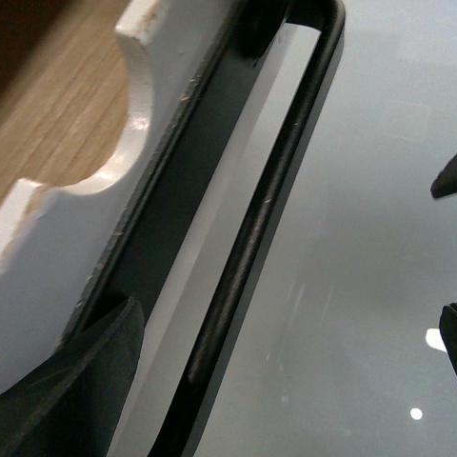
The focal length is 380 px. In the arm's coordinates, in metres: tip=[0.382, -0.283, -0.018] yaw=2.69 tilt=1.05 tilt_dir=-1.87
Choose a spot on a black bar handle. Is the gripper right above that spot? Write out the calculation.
Black bar handle: at (253, 229)
Going straight down, the gripper lands at: (325, 389)
Error right in the image ≈ -0.006 m
Error up in the image ≈ 0.018 m
Image right, in the arm's axes = (cos(yaw), sin(yaw)) = (cos(2.69), sin(2.69)) = (-0.900, 0.436)
Image up, in the arm's axes = (-sin(yaw), cos(yaw)) = (-0.436, -0.900)
Move = error right × image right + error up × image up = -0.006 × (-0.900, 0.436) + 0.018 × (-0.436, -0.900) = (-0.002, -0.019) m
Target = tip + move = (0.382, -0.283) + (-0.002, -0.019) = (0.380, -0.302) m
Length of the move = √((-0.002)² + (-0.019)²) = 0.019 m
Lined up (within 0.02 m)? 0.019 < 0.02, so yes
